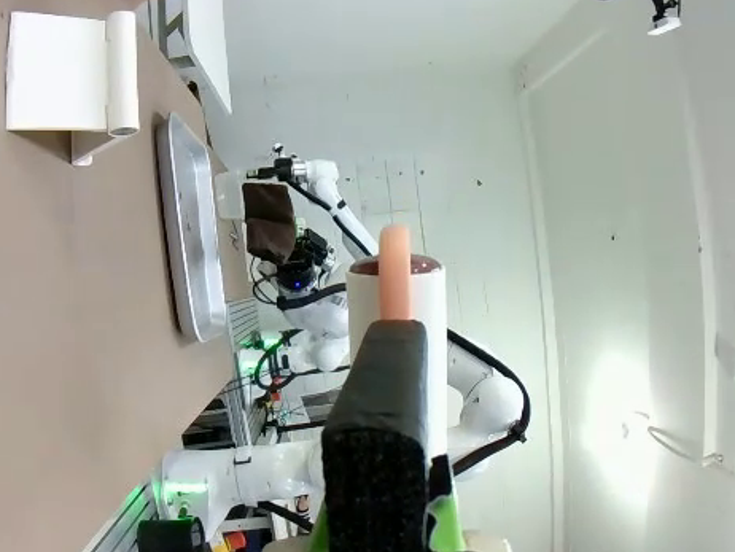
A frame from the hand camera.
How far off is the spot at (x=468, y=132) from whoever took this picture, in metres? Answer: Approx. 3.995 metres
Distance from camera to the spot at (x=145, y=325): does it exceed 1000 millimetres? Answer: No
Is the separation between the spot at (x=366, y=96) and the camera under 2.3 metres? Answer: No
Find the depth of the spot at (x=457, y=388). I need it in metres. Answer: Approx. 1.094 metres
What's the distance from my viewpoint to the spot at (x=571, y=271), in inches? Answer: Approx. 142.8 inches
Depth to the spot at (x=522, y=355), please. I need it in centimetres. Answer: Approx. 403.0 centimetres
